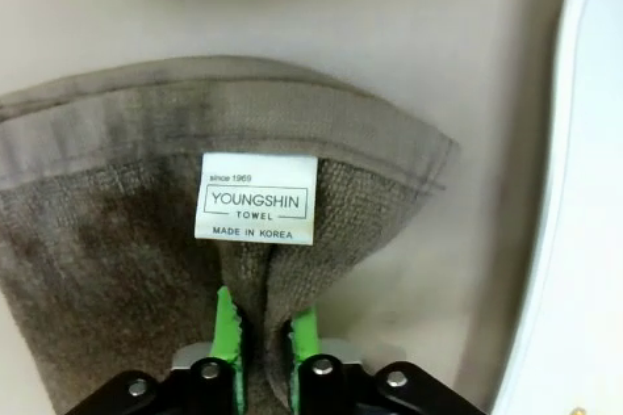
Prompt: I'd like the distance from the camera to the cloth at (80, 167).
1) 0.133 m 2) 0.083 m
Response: 1) 0.133 m

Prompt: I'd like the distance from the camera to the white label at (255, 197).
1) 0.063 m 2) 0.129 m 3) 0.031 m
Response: 2) 0.129 m

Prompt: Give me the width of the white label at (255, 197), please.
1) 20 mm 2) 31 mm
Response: 2) 31 mm

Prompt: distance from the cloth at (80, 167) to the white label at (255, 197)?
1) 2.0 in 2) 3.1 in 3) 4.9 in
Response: 1) 2.0 in

